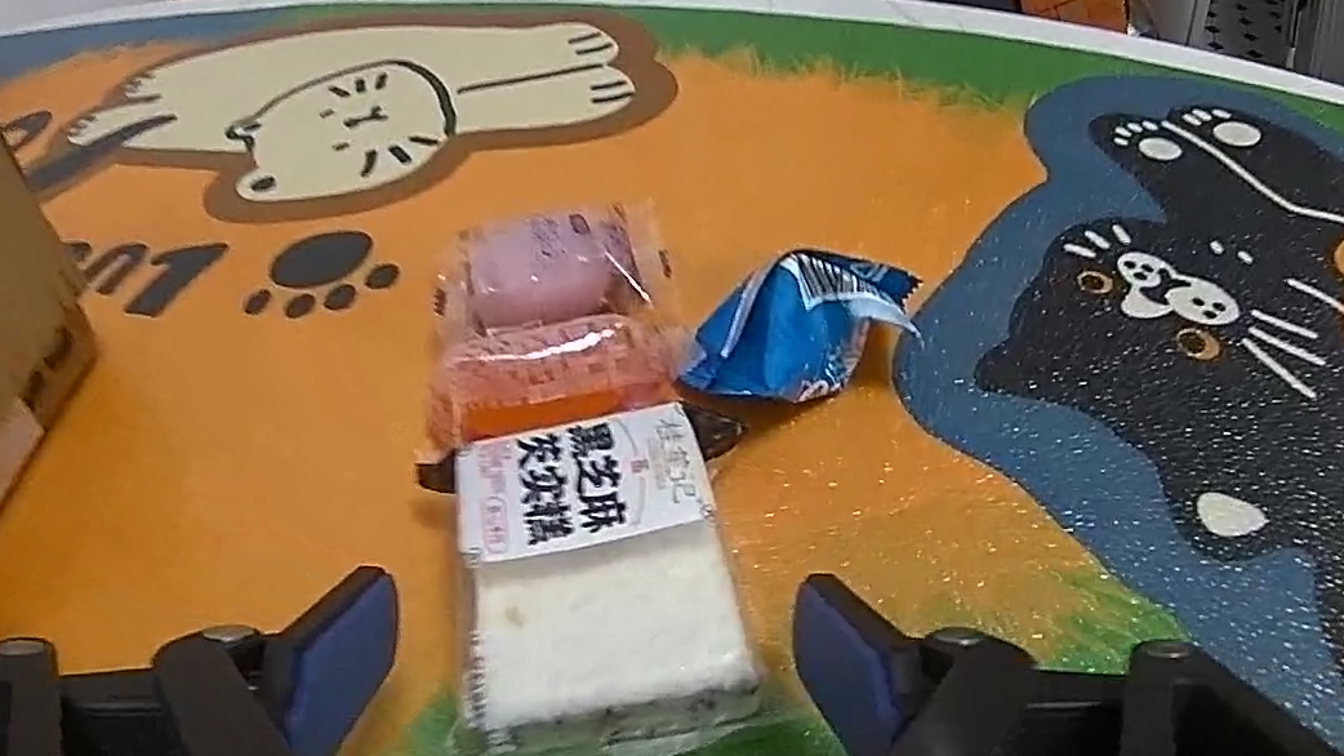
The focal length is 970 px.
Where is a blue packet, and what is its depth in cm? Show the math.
Pixel: (790, 329)
Endpoints: (788, 400), (809, 249)
Apparent size = sqrt((809 - 788)**2 + (400 - 249)**2) = 152 px
Physical size ~ 3.6 cm
Distance = focal length * physical size / apparent size = 970 * 3.6 / 152 = 23.0 cm
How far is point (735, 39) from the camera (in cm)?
38.4
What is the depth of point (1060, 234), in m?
0.259
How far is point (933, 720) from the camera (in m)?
0.077
